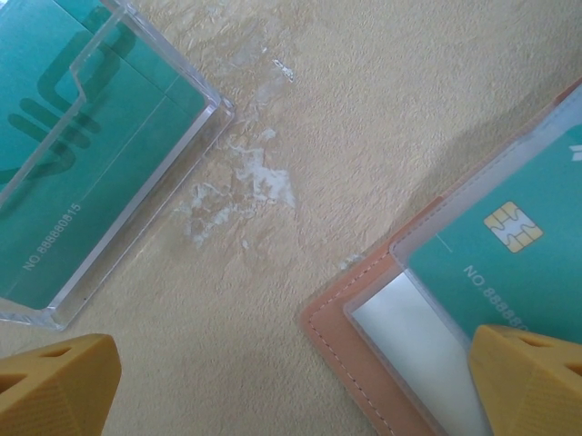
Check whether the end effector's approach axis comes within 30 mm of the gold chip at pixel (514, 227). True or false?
False.
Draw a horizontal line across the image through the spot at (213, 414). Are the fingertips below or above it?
Above.
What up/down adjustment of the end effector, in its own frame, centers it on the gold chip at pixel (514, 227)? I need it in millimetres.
Up by 29 mm.
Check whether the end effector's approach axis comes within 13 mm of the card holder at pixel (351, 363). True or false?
False.
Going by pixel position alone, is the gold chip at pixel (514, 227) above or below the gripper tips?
Above.
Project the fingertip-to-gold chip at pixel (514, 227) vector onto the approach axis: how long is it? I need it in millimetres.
Approx. 11 mm.
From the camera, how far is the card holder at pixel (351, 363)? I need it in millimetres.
Approx. 106 mm.
